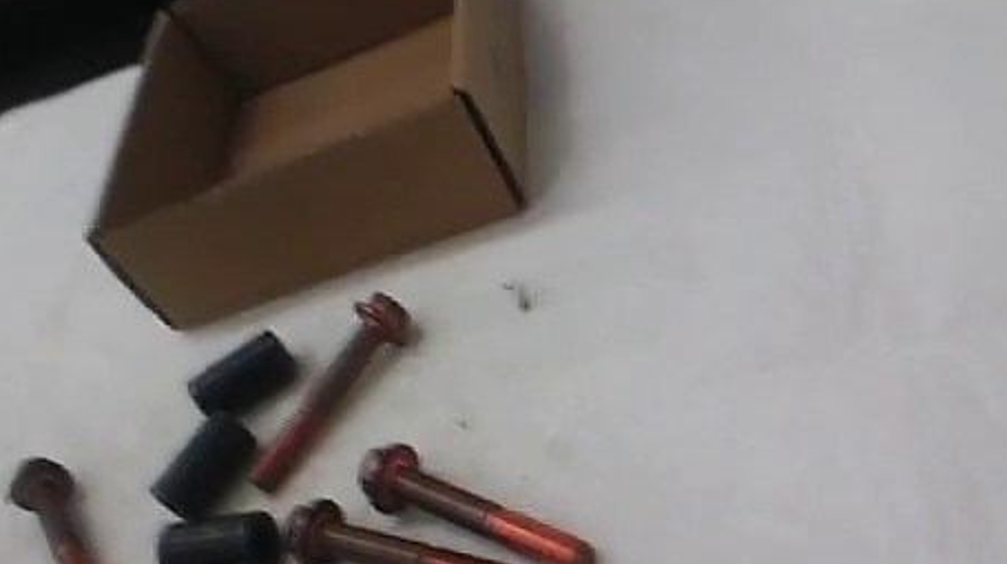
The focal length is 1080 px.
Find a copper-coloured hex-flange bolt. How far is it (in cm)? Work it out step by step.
Position in the image: (381, 315)
Edges: (250, 472), (398, 304)
Apparent size = √((398 − 250)² + (472 − 304)²) = 224 px
Physical size ≈ 7.1 cm
Distance = focal length × physical size / apparent size = 1080 × 7.1 / 224 = 34.2 cm
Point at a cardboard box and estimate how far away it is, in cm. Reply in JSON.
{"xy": [333, 54], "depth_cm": 48.3}
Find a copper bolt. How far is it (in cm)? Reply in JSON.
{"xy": [43, 487], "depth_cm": 37.4}
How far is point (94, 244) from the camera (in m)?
0.381
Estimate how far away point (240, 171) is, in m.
0.464
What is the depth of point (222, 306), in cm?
39.8
